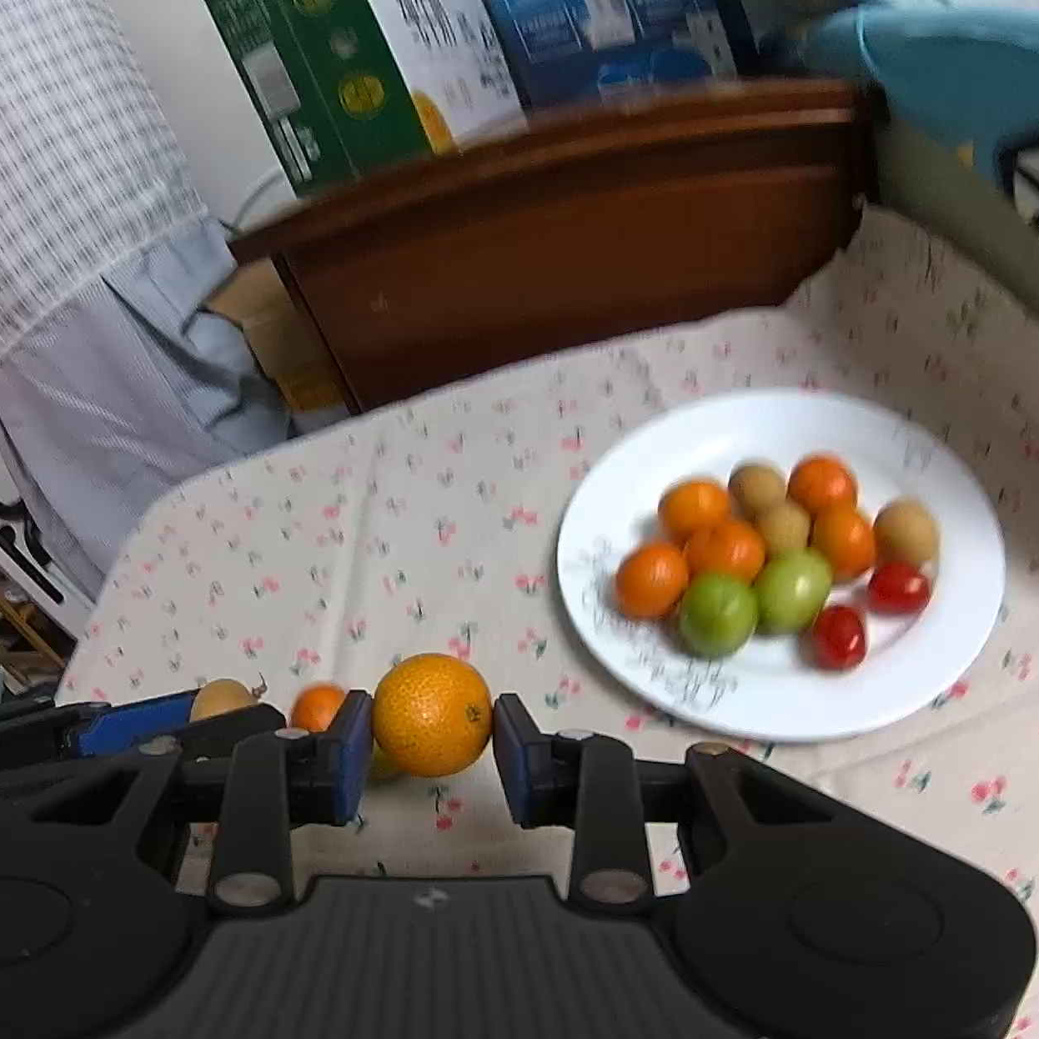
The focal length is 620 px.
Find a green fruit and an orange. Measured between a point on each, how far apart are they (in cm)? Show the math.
Green fruit: at (718, 615), depth ≈ 19.6 cm
Orange: at (430, 705), depth ≈ 13.9 cm
Gap across the image ≈ 9.9 cm
Depth gap = 19.6 − 13.9 = 5.7 cm
Straight-line distance = √(gap across the image² + depth gap²) = √(9.9² + 5.7²) = 11.4 cm
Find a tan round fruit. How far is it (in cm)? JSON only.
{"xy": [903, 529], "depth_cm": 19.1}
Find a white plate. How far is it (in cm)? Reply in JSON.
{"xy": [764, 690], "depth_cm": 19.2}
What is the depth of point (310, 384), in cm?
67.3
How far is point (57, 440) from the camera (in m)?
0.63
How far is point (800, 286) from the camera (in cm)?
35.7
